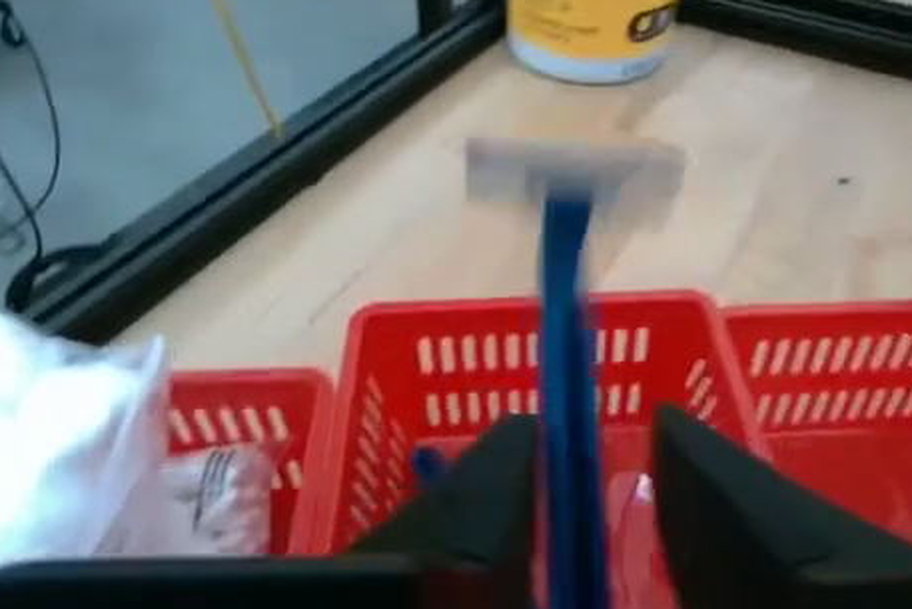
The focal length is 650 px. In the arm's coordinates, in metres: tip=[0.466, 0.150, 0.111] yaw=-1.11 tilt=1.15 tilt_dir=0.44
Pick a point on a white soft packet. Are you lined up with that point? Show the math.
White soft packet: pixel (26, 412)
Going straight down, the gripper lands at: (589, 425)
Gap right in the picture ≈ -0.122 m
Gap up in the picture ≈ 0.022 m
Picture right, in the arm's axes = (cos(yaw), sin(yaw)) = (cos(-1.11), sin(-1.11)) = (0.445, -0.896)
Picture up, in the arm's axes = (-sin(yaw), cos(yaw)) = (0.896, 0.445)
Move = gap right · picture right + gap up · picture up = -0.122 · (0.445, -0.896) + 0.022 · (0.896, 0.445) = (-0.035, 0.119) m
New position = tip + move = (0.466, 0.150) + (-0.035, 0.119) = (0.431, 0.269) m
Distance to move = √((-0.035)² + 0.119²) = 0.124 m
Lined up (within 0.02 m)? 0.124 ≥ 0.02, so no
